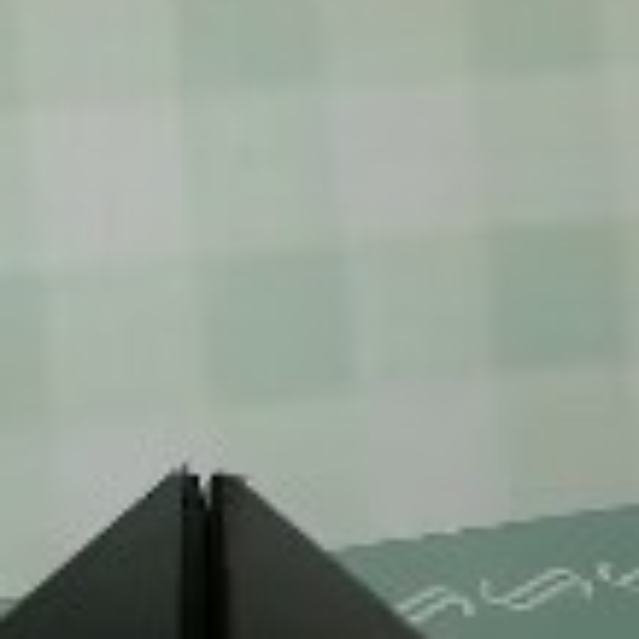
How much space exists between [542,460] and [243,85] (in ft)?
0.410

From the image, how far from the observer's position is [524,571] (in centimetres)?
37.3

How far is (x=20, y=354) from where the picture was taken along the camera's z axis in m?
0.332

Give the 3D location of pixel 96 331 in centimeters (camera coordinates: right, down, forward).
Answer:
(-5.4, 0.3, 33.7)

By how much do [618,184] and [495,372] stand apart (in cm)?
6.0

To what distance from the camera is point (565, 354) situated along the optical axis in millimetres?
374

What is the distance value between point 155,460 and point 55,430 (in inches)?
1.01

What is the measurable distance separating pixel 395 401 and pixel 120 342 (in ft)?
0.237

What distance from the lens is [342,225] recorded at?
35.5cm

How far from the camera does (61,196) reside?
33.4cm

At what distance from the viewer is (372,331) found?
0.358 metres

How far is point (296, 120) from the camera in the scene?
1.151 ft

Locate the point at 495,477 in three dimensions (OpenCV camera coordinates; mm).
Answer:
(45, 41, 369)

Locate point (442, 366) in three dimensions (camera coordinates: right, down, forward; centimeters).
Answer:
(3.1, 1.2, 36.4)

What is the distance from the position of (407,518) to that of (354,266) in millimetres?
66

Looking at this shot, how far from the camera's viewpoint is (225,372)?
347 millimetres

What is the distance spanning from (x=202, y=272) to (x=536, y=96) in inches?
3.93

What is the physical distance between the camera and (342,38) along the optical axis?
354 millimetres
